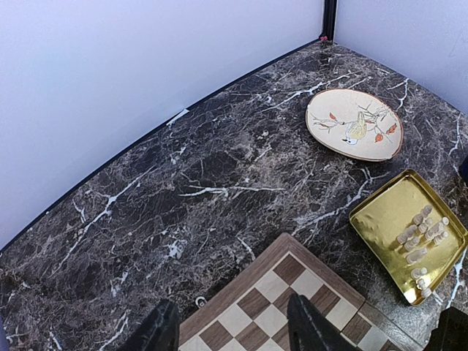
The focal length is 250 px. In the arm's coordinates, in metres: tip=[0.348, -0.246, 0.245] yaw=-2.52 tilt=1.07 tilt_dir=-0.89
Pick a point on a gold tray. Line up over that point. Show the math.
Gold tray: at (384, 215)
Spot straight below the gripper: (252, 328)
Offset right in the image ≈ 0.212 m
Offset up in the image ≈ 0.138 m
Image right, in the arm's axes = (cos(yaw), sin(yaw)) = (cos(-2.52), sin(-2.52)) = (-0.813, -0.582)
Image up, in the arm's axes = (-sin(yaw), cos(yaw)) = (0.582, -0.813)
Move = offset right × image right + offset up × image up = 0.212 × (-0.813, -0.582) + 0.138 × (0.582, -0.813) = (-0.092, -0.236) m
New position = tip + move = (0.348, -0.246) + (-0.092, -0.236) = (0.256, -0.482) m
Length of the move = √((-0.092)² + (-0.236)²) = 0.253 m
Already lined up (within 0.02 m)? 0.253 ≥ 0.02, so no
